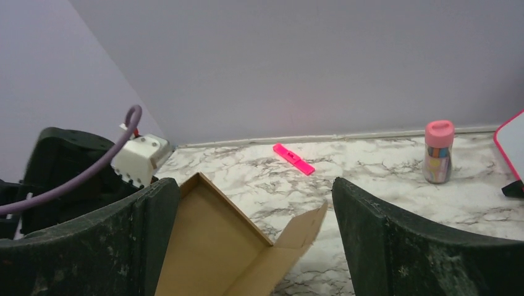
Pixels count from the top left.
Sliding the lid at (439, 129) over to the box at (220, 240) would move it in the image in this vertical direction: down.
The photo shows the box at (220, 240), relative to the lid at (439, 129), on the left.
